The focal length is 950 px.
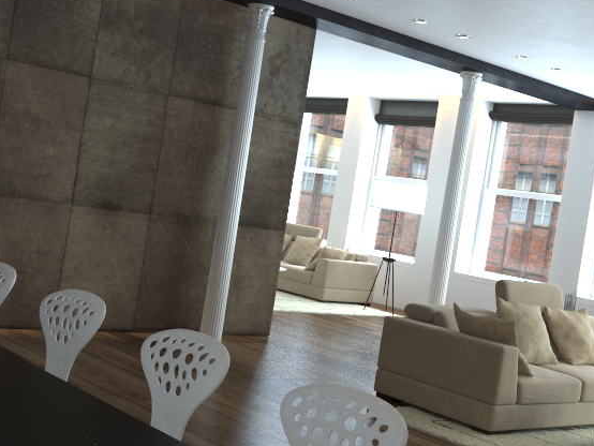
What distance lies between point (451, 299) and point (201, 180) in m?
5.71

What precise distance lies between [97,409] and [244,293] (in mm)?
6390

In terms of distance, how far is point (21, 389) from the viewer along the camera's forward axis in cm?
233

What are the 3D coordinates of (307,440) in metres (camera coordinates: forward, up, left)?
(2.52, -0.57, -0.02)

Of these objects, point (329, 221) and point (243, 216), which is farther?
point (329, 221)

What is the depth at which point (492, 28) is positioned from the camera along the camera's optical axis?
820 centimetres

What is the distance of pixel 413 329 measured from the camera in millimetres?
6632

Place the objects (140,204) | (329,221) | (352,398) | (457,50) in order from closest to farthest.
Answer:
(352,398) < (140,204) < (457,50) < (329,221)

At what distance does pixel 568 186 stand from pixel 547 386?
5.77m

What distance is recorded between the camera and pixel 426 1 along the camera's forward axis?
7.53m

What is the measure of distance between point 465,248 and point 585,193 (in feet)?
6.37

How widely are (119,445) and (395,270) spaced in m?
11.8

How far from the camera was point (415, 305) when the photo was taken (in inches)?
272

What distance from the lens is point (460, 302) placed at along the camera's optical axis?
42.0 feet

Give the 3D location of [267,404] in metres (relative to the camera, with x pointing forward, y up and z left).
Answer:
(6.02, -1.14, 0.19)

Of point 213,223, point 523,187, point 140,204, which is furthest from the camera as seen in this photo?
point 523,187

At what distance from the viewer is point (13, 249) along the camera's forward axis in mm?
7043

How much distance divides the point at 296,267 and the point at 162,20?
5.94m

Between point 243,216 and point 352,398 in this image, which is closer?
point 352,398

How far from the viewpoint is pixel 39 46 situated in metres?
6.98

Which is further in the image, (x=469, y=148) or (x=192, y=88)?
(x=469, y=148)

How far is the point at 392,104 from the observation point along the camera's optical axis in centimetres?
1435

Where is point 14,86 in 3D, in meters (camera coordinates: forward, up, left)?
(6.88, 1.01, 2.09)
